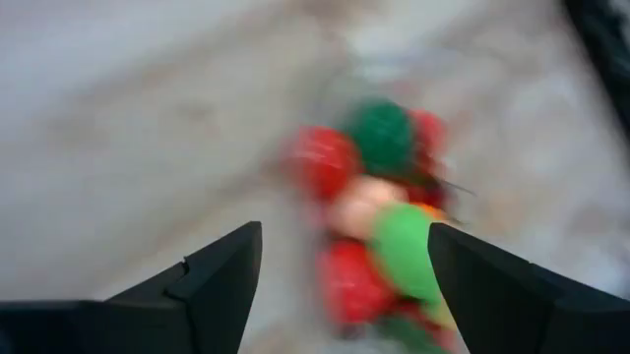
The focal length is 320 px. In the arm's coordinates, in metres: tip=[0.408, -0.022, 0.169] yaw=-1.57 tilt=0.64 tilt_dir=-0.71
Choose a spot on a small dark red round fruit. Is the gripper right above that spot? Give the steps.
Small dark red round fruit: at (359, 296)
Spot straight below the gripper: (244, 227)
Error right in the picture ≈ 0.076 m
Error up in the picture ≈ -0.051 m
Picture right, in the arm's axes = (cos(yaw), sin(yaw)) = (cos(-1.57), sin(-1.57)) = (0.001, -1.000)
Picture up, in the arm's axes = (-sin(yaw), cos(yaw)) = (1.000, 0.001)
Move = error right * picture right + error up * picture up = 0.076 * (0.001, -1.000) + (-0.051) * (1.000, 0.001) = (-0.051, -0.076) m
New position = tip + move = (0.408, -0.022) + (-0.051, -0.076) = (0.357, -0.098) m
Length of the move = sqrt((-0.051)^2 + (-0.076)^2) = 0.092 m
Lined up (within 0.02 m)? 0.092 >= 0.02, so no
